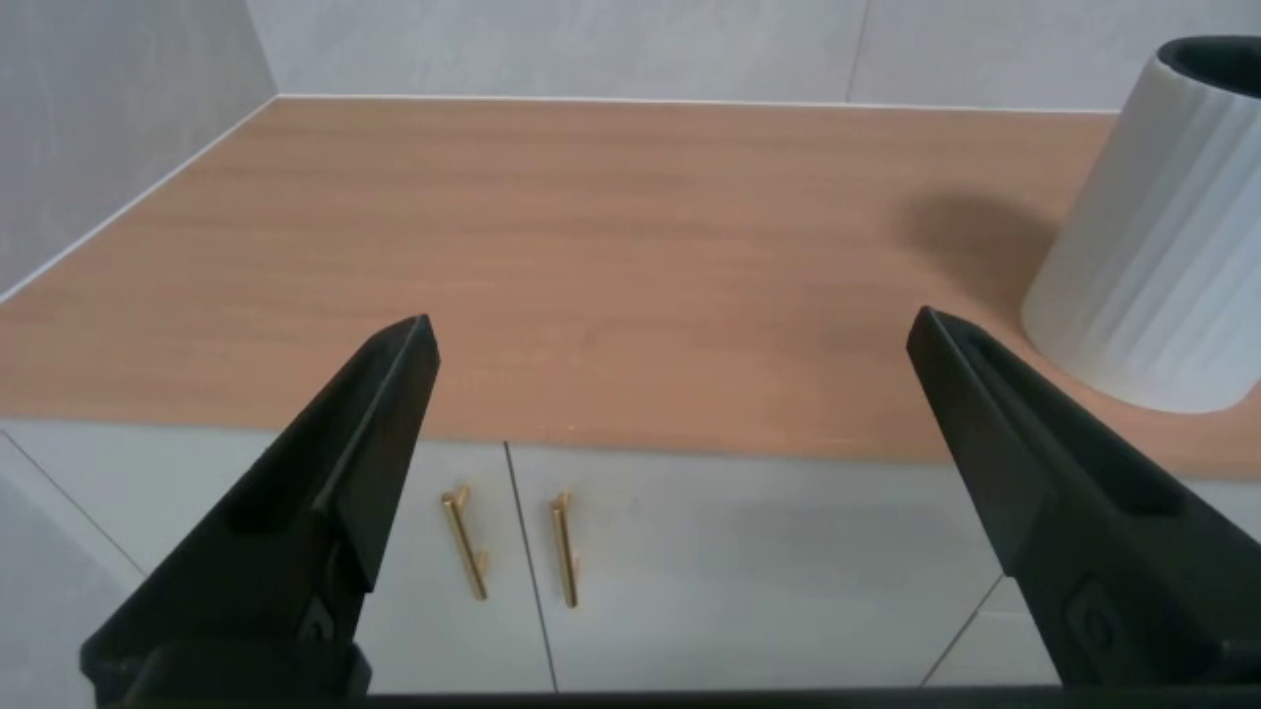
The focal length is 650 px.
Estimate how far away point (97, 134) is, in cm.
61.6
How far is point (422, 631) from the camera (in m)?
0.709
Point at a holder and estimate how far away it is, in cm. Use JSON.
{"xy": [1163, 237], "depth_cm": 37.8}
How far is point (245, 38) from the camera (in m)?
0.798
